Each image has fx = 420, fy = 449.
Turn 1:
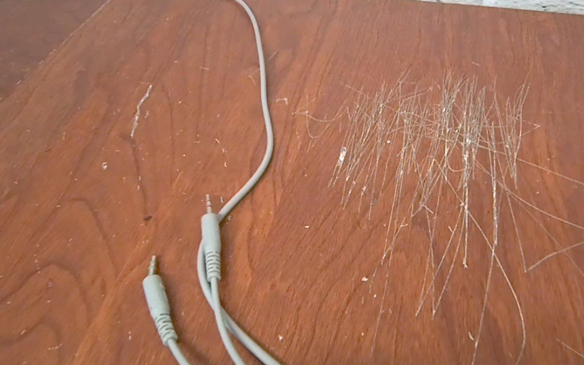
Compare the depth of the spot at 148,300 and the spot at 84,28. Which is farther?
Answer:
spot at 84,28
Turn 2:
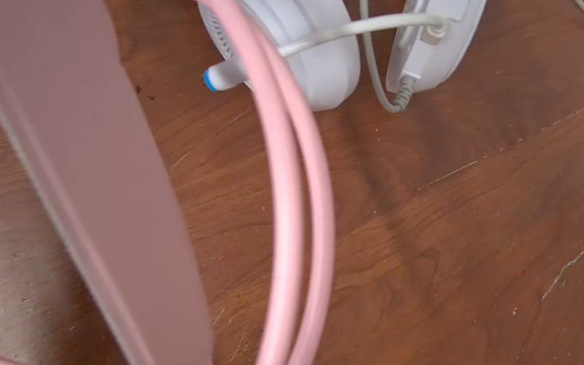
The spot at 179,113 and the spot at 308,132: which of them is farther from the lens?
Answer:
spot at 179,113
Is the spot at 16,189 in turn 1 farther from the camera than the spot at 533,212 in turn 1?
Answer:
yes
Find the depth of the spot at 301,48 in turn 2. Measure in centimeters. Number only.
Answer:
19.4
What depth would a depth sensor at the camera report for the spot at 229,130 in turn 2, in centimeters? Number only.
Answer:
27.1
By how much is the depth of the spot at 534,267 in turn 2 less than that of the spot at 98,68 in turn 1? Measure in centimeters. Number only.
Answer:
6.6
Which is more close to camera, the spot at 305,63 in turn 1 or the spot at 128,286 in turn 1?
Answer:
spot at 128,286 in turn 1
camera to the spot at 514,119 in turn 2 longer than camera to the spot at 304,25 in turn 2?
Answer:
yes
